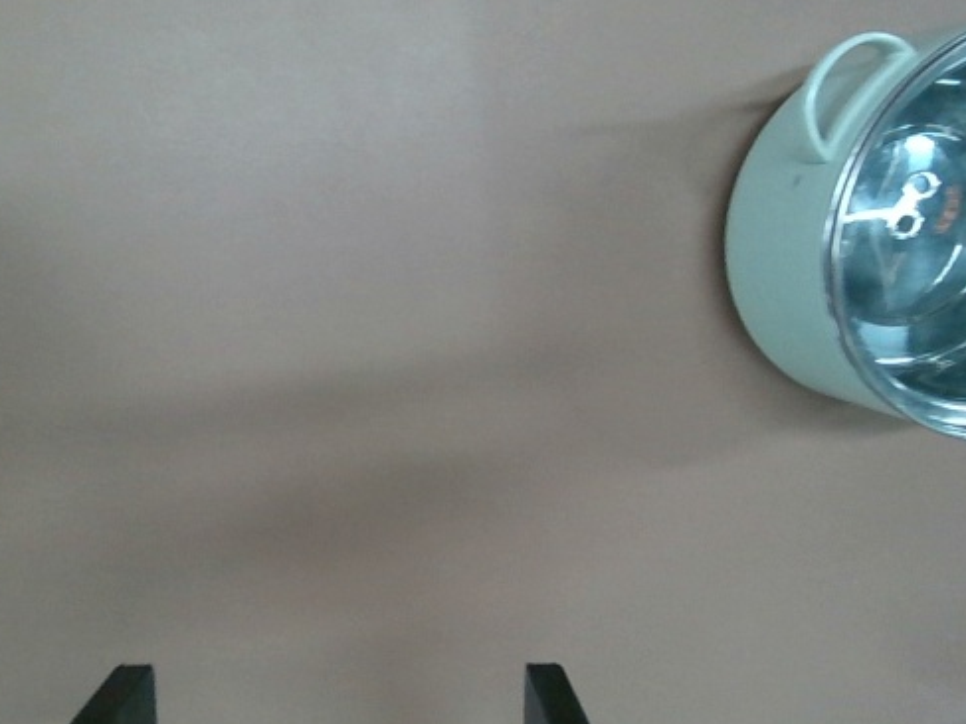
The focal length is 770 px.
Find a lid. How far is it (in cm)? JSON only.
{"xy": [921, 275], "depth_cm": 52.0}
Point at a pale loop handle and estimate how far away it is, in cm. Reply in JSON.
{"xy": [820, 145], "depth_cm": 42.8}
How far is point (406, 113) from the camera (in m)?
0.520
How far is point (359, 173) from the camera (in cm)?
52.7
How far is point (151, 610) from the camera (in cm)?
59.3
